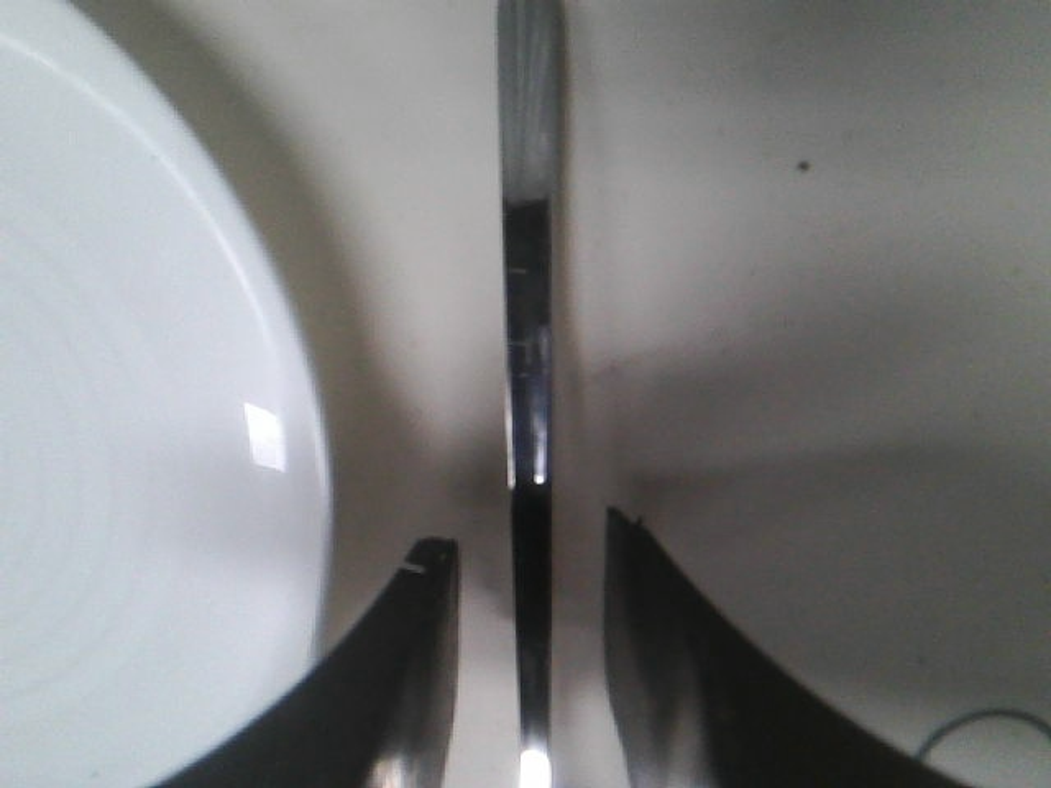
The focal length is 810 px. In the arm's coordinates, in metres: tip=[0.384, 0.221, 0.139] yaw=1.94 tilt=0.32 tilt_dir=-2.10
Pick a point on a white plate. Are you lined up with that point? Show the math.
White plate: at (166, 476)
Spot straight below the gripper: (561, 556)
Offset right in the image ~ -0.067 m
Offset up in the image ~ 0.013 m
Image right, in the arm's axes = (cos(yaw), sin(yaw)) = (cos(1.94), sin(1.94)) = (-0.361, 0.933)
Image up, in the arm's axes = (-sin(yaw), cos(yaw)) = (-0.933, -0.361)
Move = offset right * image right + offset up * image up = -0.067 * (-0.361, 0.933) + 0.013 * (-0.933, -0.361) = (0.012, -0.067) m
New position = tip + move = (0.384, 0.221) + (0.012, -0.067) = (0.396, 0.154) m
Length of the move = sqrt(0.012**2 + (-0.067)**2) = 0.068 m
Lined up (within 0.02 m)? 0.068 >= 0.02, so no
